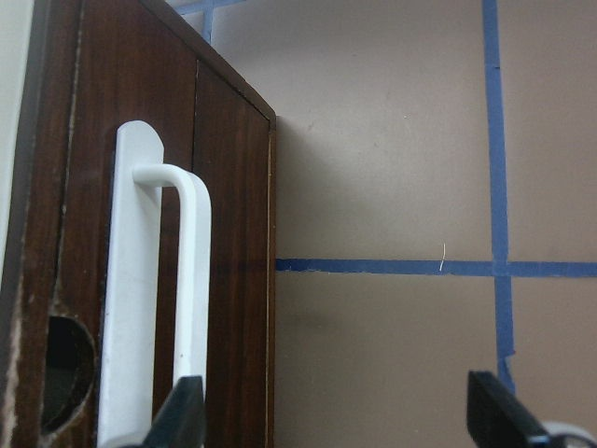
Query: camera to pixel (290,236) distance pls
Result: 13.3 inches.
Query: camera to pixel (311,79) distance pls
Result: 13.9 inches.
Query: camera to pixel (197,103) distance pls
Result: 9.6 inches.
Query: camera to pixel (144,327) distance pls
Result: 7.3 inches.
Query: camera to pixel (210,146) distance pls
Result: 10.0 inches.
